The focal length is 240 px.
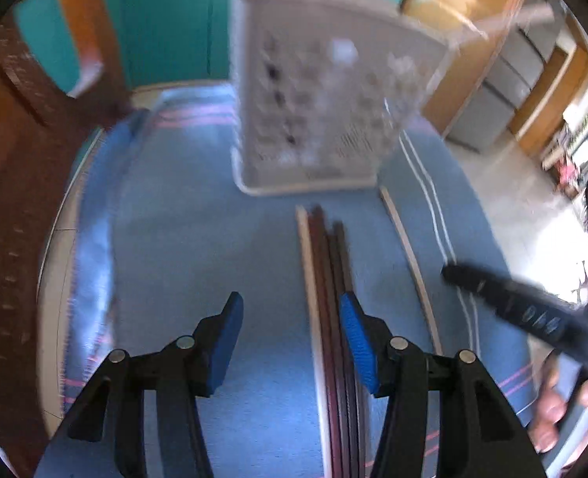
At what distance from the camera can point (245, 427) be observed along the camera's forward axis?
0.353 feet

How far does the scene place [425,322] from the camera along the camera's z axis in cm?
15.7

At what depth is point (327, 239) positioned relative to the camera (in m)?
0.177

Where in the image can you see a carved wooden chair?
(23,180)

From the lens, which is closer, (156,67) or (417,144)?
(417,144)

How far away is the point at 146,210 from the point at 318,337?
14.8 centimetres

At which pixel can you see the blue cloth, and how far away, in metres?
(176, 240), 0.150 metres

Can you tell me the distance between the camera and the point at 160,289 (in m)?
0.132

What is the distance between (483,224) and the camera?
21.0 cm

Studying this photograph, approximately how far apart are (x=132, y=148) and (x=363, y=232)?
216 millimetres

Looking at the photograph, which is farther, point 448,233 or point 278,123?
point 448,233

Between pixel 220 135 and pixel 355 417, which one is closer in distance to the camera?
pixel 355 417

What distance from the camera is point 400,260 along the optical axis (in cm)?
18.0

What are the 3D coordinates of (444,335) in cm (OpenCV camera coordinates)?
(11.9, 7.6, 15.2)

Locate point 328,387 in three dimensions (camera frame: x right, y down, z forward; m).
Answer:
(0.022, 0.092, 0.128)

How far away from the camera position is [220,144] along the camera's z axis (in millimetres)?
200

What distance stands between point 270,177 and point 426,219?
0.487 feet

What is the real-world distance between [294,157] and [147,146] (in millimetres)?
133

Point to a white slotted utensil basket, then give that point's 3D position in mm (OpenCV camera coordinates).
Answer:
[321,102], at (16, -79, 123)

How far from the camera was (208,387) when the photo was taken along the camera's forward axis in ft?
0.201
